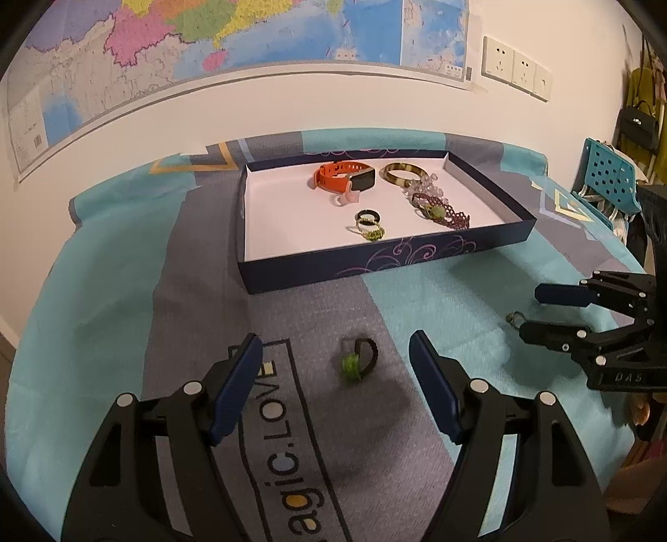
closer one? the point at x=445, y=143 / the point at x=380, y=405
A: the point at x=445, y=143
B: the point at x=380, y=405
B

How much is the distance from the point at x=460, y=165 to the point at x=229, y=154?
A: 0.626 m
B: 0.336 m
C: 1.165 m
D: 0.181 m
B

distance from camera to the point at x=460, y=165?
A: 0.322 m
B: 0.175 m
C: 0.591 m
A

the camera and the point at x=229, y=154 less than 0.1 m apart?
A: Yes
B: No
B

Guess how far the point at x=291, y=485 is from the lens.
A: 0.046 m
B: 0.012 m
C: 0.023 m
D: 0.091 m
D

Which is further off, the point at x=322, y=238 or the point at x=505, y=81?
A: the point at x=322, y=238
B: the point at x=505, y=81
B

